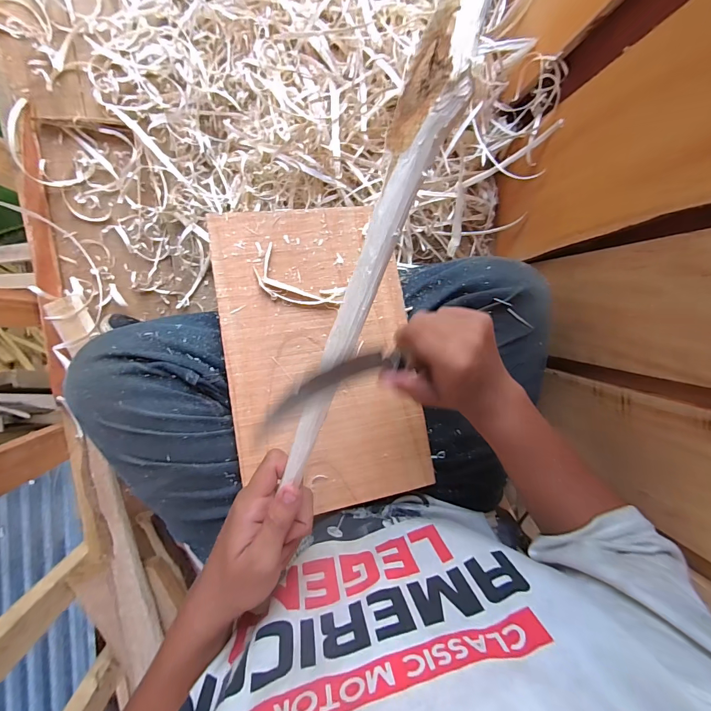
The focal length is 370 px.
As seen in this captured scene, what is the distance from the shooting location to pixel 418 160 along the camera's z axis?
0.194 meters

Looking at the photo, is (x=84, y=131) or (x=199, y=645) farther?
(x=84, y=131)

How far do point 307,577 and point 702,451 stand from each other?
1.189 feet

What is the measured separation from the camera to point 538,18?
0.457 meters

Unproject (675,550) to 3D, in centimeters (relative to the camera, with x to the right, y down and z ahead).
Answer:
(27.4, 16.7, 31.5)

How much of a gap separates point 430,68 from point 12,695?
6.680 feet

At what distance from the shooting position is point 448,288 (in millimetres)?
418

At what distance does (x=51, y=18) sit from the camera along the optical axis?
485 mm

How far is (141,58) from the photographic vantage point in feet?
1.643

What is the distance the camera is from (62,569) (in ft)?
1.804

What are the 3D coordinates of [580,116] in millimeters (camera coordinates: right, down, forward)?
(251, -266, 408)

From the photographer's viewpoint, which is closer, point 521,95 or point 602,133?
point 602,133

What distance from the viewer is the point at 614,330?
0.390m

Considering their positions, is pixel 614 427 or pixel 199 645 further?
pixel 614 427

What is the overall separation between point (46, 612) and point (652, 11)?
0.958 metres

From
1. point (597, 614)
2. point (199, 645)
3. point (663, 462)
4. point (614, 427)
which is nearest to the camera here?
point (597, 614)

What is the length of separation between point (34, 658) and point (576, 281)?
1920 millimetres

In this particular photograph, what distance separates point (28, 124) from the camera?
498 mm

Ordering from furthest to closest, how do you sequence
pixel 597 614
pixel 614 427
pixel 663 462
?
pixel 614 427, pixel 663 462, pixel 597 614

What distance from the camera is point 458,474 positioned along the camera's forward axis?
1.480ft

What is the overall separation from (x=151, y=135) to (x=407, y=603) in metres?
0.640

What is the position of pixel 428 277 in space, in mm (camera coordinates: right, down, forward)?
(87, -94, 439)

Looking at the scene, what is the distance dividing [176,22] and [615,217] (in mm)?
609
